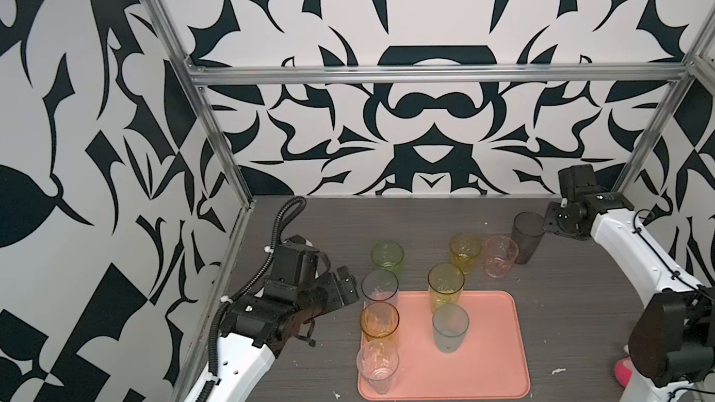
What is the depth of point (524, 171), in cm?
122.4
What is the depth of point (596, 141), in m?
1.14
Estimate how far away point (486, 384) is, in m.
0.86
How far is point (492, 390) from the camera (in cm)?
85.5
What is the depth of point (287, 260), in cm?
55.9
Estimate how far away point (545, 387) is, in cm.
87.0
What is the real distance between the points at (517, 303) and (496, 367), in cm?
17.4
